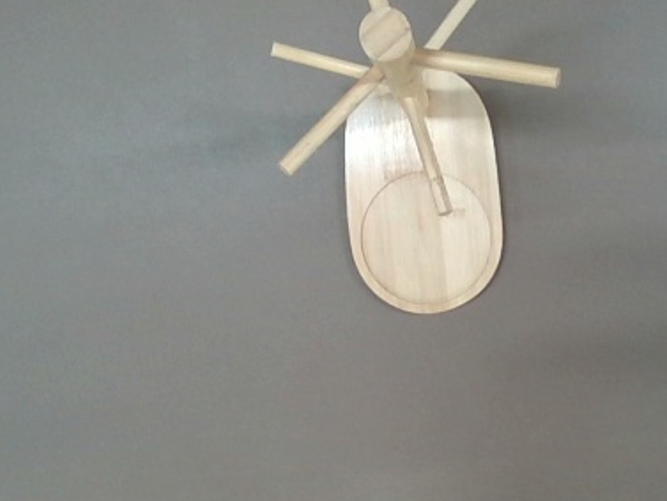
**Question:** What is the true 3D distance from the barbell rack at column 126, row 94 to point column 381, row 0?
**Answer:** not in view

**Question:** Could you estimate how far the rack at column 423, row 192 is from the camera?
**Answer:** 24.2 in

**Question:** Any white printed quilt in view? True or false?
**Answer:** false

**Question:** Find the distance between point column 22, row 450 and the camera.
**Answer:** 28.0 in

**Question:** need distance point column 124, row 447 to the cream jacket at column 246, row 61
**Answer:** no cream jacket in this image

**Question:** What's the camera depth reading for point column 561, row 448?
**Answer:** 24.5 in

